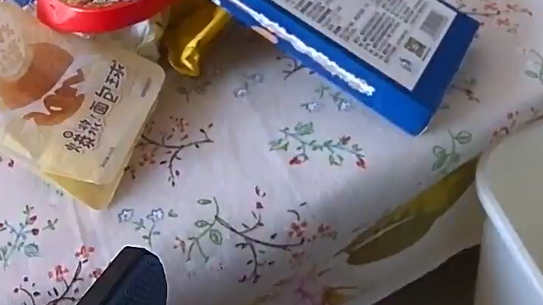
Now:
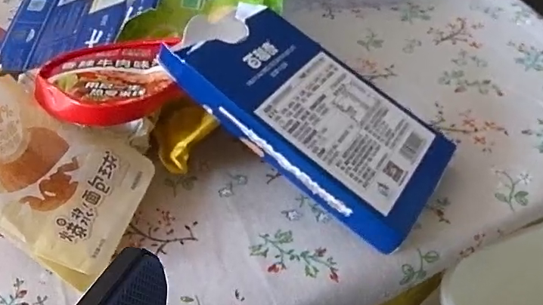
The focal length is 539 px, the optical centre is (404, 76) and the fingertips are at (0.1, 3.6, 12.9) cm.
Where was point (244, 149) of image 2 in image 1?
[257, 41]
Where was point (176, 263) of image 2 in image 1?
[191, 167]
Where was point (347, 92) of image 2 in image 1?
out of view
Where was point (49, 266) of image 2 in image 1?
[58, 184]
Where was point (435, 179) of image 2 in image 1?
[460, 56]
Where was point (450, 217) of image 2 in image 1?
[479, 95]
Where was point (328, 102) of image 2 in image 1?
out of view
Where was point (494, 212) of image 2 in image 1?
[525, 89]
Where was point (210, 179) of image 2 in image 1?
[224, 82]
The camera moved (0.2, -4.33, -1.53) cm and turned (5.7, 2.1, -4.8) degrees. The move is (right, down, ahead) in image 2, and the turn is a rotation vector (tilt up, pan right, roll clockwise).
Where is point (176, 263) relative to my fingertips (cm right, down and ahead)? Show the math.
In image 1: (191, 167)
Lens distortion: too large to triangulate
Estimated depth ≈ 28.5 cm
Right of the camera ≈ -13.5 cm
Down from the camera ≈ 11.1 cm
From the fingertips = (right, down, depth) - fingertips = (-13.5, 11.1, 28.5) - (0.1, 3.6, 12.9) = (-13.6, 7.5, 15.6) cm
Between the fingers? no
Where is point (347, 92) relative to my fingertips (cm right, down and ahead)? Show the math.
In image 1: out of view, so can't triangulate
Estimated depth ≈ 34.4 cm
Right of the camera = (x - centre x) × depth / focal length = (347 - 404) × 34.4 / 539 = -3.6 cm
Down from the camera = (y - centre y) × depth / focal length = (92 - 76) × 34.4 / 539 = 1.0 cm
From the fingertips = (right, down, depth) - fingertips = (-3.6, 1.0, 34.4) - (0.1, 3.6, 12.9) = (-3.7, -2.6, 21.5) cm
Between the fingers? no
